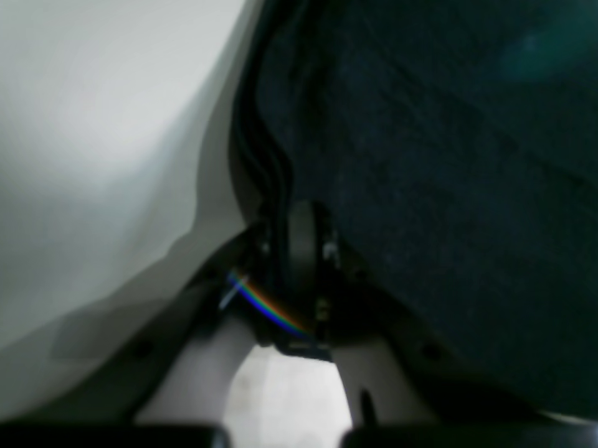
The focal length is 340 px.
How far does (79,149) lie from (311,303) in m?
0.087

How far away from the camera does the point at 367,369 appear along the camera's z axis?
74 mm

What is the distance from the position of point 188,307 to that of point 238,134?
2.74 inches

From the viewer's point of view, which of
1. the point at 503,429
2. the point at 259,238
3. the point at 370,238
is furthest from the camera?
the point at 370,238

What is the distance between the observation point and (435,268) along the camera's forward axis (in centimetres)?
14.3

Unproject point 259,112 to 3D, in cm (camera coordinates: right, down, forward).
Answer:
(-1.4, -4.0, 12.0)

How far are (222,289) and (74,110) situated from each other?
7.7cm

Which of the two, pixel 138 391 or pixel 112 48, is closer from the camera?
pixel 138 391

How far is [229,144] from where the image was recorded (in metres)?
0.121

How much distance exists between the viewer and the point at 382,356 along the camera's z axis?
0.066m

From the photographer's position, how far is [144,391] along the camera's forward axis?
5.2cm

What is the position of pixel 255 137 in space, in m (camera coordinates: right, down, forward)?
(-0.016, -0.031, 0.120)

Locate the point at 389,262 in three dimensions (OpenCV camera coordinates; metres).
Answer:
(0.036, 0.015, 0.137)

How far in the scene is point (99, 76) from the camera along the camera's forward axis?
10.7 cm

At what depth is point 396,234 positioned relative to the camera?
0.456 feet

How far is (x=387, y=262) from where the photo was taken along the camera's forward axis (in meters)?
0.137

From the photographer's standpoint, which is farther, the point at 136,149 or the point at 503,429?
the point at 136,149

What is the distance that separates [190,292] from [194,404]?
2.3 cm

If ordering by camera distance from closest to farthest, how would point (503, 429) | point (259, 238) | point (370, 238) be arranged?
point (503, 429) → point (259, 238) → point (370, 238)

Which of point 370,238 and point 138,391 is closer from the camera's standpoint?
point 138,391

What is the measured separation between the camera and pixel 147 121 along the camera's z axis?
112 mm

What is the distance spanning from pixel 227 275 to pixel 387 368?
1.65 inches

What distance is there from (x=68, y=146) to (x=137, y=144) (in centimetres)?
2.0
